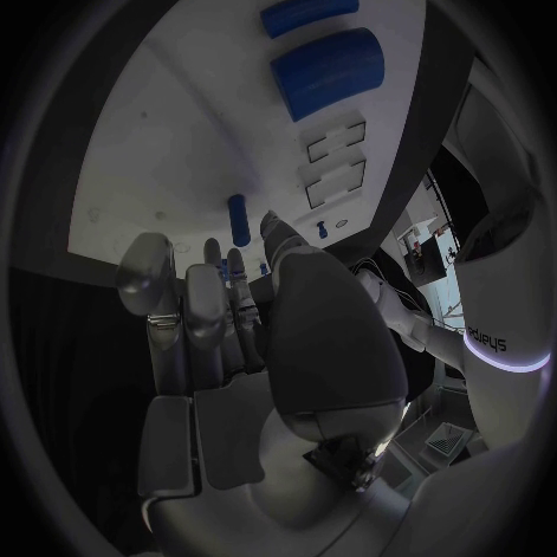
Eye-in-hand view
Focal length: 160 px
Prompt: So how far away from us is the peg at pixel column 238, row 218 in this picture? (Unit: centimeters) No need to be exact.
Response: 13 centimetres

Prompt: I'd like the distance from the camera to the spot at column 259, row 205. (Unit: centimeters) No need to be exact.
Response: 16 centimetres

Prompt: How far does the spot at column 237, row 107 lie from the point of view of this shot? (Unit: centimeters) No need to be exact.
Response: 8 centimetres

Prompt: How much farther off is the spot at column 409, row 273 than the spot at column 395, row 182? (Unit: centimeters) No need to be exact.
Response: 122 centimetres

Prompt: Please report the distance between the lens and the spot at column 375, row 192. (Unit: centimeters) No need to be exact.
Response: 22 centimetres

Prompt: Range to the spot at column 357, row 206? (Unit: centimeters) No need to be exact.
Response: 24 centimetres

